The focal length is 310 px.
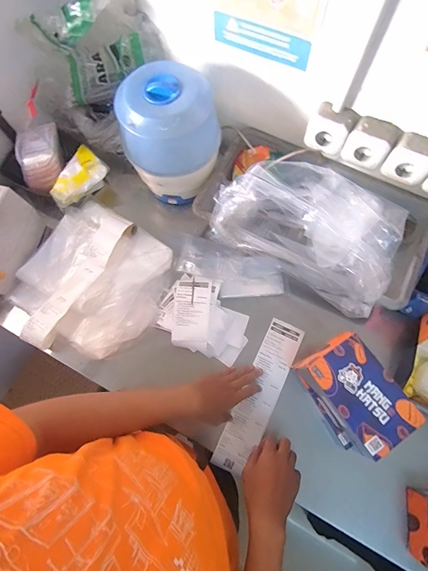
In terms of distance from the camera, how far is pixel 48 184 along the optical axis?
79.1 cm

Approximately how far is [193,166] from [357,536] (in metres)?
0.848

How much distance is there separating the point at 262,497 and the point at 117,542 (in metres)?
0.308

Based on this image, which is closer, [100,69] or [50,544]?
[50,544]

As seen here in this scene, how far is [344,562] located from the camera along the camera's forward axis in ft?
6.054

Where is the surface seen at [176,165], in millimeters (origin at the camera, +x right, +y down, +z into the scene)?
(-81, -261, 677)

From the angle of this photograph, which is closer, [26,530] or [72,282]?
[26,530]

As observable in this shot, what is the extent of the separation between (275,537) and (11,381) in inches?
38.88

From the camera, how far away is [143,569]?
0.267m

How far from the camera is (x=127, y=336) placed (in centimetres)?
65.0

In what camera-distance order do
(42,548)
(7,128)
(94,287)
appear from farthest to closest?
(7,128)
(94,287)
(42,548)

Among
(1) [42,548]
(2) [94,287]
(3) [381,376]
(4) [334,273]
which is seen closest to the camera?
(1) [42,548]

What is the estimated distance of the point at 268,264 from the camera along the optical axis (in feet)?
2.509

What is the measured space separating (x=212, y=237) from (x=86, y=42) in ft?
1.743

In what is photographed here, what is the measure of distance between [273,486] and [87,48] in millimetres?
990

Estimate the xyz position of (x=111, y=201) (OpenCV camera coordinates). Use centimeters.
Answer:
(-30.2, -24.7, 91.6)

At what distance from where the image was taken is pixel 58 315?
0.691 m

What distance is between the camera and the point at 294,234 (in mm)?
794

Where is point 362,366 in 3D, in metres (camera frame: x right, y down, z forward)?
(0.258, 0.141, 0.541)

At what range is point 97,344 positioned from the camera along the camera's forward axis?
66.8 centimetres

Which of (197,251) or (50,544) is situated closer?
(50,544)

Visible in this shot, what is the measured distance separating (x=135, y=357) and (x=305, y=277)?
0.435m

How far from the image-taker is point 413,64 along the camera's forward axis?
50.9 cm
